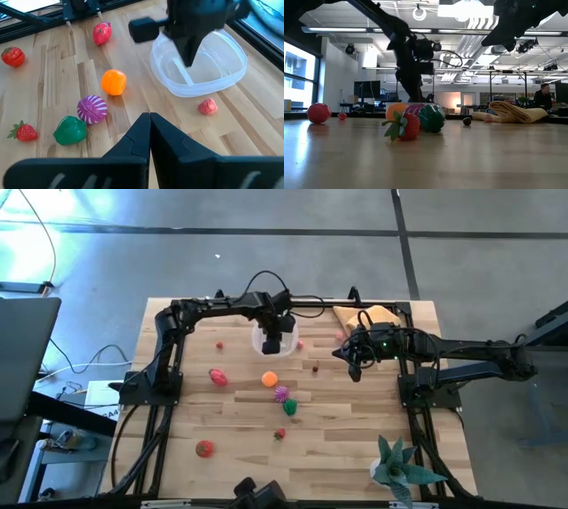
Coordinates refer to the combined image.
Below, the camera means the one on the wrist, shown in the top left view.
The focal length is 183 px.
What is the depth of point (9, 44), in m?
0.584
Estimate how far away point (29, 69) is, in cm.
48.7
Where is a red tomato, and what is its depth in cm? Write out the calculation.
Location: (12, 56)
Edge pixels: (13, 46), (13, 67)
Span in the image = 67 - 46 = 21 px
True span ≈ 5.3 cm
Distance = focal length * true span / span in the image = 183 * 5.3 / 21 = 46.2 cm
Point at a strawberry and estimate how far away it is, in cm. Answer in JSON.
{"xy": [25, 131], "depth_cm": 33.9}
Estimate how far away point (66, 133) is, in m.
0.310
